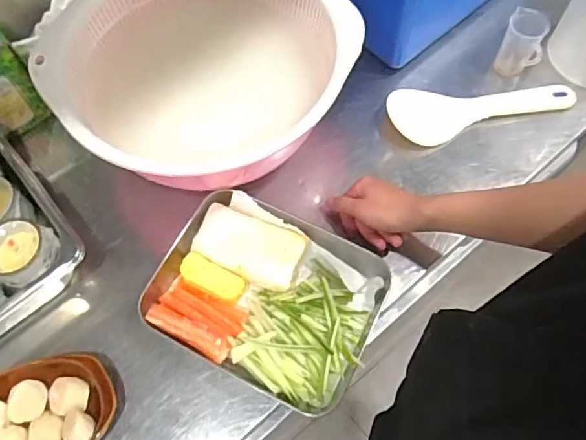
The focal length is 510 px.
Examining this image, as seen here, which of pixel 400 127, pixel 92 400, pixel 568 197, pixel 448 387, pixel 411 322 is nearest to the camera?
pixel 448 387

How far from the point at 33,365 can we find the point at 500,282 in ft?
4.054

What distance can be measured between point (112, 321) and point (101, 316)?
0.016 m

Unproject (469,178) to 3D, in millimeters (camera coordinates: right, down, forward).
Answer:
(242, -56, 701)

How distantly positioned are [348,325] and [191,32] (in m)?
0.448

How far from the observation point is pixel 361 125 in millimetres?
741

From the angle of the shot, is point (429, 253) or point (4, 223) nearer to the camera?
point (4, 223)

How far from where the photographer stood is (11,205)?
2.079 ft

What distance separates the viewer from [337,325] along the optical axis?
1.920 ft

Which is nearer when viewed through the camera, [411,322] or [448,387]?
[448,387]

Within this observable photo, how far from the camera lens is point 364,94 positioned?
2.476ft

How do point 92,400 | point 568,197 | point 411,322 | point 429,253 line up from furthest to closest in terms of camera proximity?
point 411,322, point 429,253, point 92,400, point 568,197

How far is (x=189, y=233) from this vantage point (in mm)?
639

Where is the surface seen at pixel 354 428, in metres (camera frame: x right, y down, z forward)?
(0.163, 0.553, 1.366)

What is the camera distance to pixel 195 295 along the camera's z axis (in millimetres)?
613

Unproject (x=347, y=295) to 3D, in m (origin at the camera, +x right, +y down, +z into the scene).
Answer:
(0.065, 0.091, 0.618)

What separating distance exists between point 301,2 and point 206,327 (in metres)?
0.438

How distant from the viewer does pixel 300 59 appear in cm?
68.8

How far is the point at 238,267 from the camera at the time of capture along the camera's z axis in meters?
0.621

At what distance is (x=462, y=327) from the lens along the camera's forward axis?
0.353m

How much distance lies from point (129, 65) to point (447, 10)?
0.552m

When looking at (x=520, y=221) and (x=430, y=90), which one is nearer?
(x=520, y=221)

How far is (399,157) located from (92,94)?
413mm
